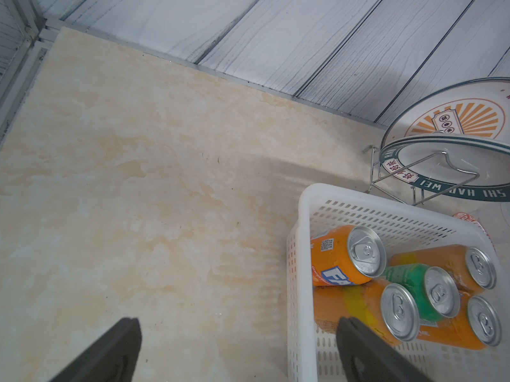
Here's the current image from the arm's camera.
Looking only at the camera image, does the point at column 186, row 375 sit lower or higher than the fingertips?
In the camera image, the point at column 186, row 375 appears lower than the fingertips.
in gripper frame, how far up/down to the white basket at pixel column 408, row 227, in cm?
Move 9.8 cm down.
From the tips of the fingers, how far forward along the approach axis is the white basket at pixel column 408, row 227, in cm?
21.5 cm forward.
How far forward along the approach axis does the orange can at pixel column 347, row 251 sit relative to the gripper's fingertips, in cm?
The orange can at pixel column 347, row 251 is 11.8 cm ahead.
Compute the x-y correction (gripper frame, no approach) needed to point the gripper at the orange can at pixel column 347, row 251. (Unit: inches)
You'd move 4.9 in to the right and 2.4 in down.
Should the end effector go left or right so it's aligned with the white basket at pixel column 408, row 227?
Looks like right.
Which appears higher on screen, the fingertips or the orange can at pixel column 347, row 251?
The orange can at pixel column 347, row 251 is higher in the photo.
